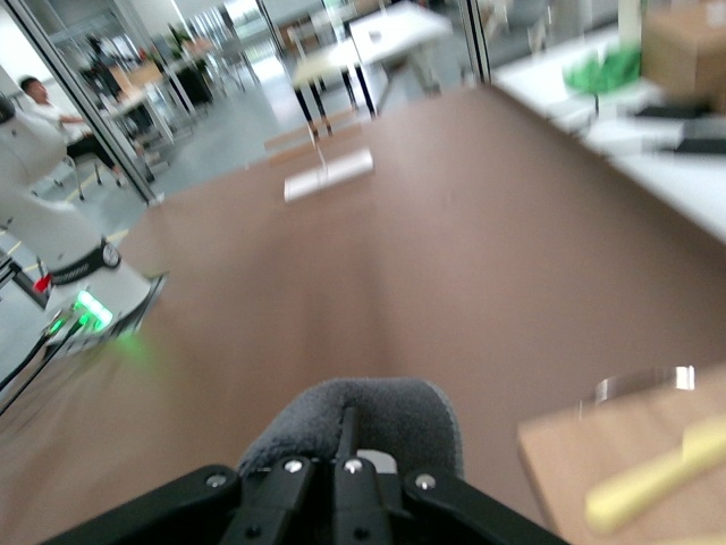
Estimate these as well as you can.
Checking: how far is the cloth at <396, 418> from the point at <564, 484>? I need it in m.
0.287 m
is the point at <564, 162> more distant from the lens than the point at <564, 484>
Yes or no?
yes
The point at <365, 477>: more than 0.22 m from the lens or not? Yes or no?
no
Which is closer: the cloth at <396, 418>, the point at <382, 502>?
the point at <382, 502>
